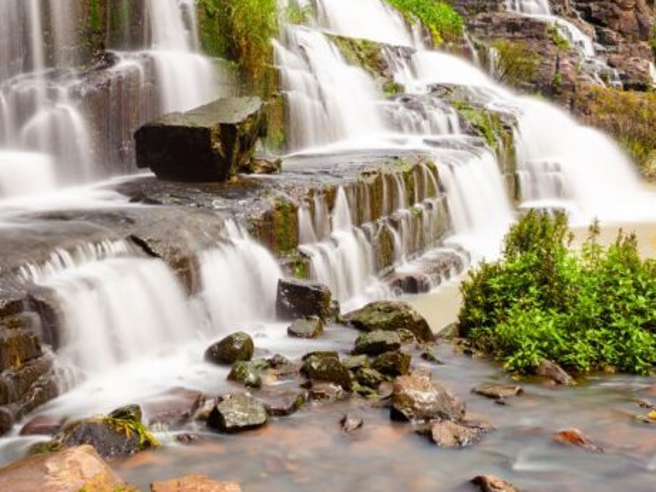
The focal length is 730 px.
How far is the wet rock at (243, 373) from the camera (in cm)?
568.4
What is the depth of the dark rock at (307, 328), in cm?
687.9
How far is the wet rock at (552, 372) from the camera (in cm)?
567.2
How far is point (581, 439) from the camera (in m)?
4.48
